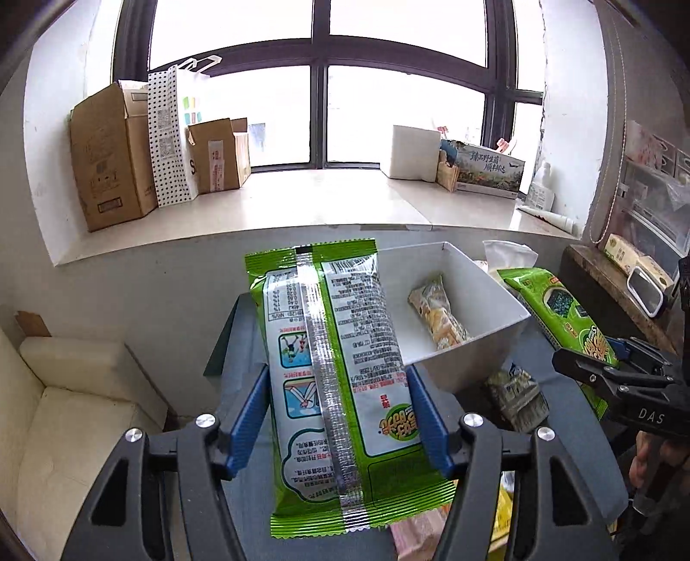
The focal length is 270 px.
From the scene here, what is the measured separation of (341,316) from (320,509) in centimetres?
8.6

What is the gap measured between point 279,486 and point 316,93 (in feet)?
3.25

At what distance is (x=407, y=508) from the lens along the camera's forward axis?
0.08 metres

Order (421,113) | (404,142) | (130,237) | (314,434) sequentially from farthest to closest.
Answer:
(421,113), (404,142), (130,237), (314,434)

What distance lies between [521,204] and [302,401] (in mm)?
970

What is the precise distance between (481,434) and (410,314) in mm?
396

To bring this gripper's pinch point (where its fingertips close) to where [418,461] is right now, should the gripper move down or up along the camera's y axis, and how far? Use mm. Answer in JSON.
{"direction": "down", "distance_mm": 30}

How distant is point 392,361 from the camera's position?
0.11m

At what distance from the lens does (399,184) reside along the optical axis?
70.7cm

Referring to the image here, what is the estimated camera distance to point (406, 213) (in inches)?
19.89

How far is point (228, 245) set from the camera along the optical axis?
0.43 m

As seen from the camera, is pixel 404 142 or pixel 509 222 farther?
pixel 404 142

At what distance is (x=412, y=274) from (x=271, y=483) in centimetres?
37.6

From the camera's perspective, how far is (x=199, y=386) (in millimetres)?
668

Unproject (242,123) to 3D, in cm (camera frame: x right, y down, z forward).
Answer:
(-33.2, -59.7, 71.0)

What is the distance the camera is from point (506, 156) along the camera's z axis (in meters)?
0.66

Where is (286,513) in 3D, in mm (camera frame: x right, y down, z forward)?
(-22, 86, 79)

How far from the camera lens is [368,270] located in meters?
0.14

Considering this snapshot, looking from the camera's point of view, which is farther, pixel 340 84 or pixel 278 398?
pixel 340 84

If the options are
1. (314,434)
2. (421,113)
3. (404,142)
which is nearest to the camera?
(314,434)

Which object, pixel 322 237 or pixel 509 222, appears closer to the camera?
pixel 322 237

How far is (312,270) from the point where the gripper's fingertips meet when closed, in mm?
52

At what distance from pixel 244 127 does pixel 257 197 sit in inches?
15.17

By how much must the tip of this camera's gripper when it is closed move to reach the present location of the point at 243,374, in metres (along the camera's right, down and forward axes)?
(-0.138, 0.072, 0.218)

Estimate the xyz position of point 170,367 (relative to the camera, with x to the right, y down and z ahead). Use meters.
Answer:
(-0.471, 0.189, 0.607)

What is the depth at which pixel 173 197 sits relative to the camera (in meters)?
0.58

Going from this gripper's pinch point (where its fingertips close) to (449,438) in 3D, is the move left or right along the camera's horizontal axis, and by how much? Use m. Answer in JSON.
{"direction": "right", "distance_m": 0.032}
